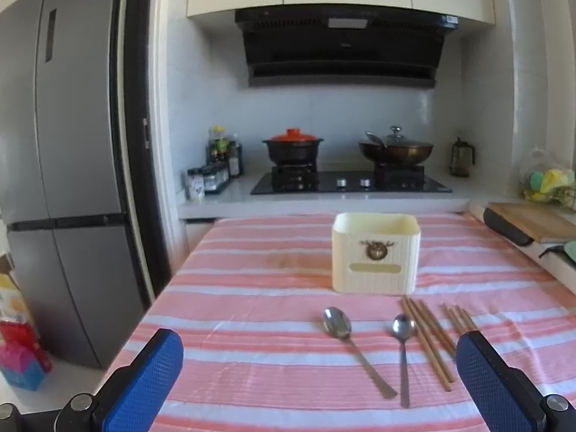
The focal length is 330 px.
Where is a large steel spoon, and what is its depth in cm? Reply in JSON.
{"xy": [337, 325], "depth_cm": 50.4}
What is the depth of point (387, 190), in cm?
117.4
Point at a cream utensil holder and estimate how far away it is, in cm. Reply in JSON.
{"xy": [375, 246], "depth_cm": 57.4}
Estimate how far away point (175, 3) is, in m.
0.849
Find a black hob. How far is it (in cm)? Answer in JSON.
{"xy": [284, 180], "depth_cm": 127.4}
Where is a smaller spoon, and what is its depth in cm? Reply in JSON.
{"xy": [404, 325], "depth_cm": 49.3}
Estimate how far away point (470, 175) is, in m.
1.468
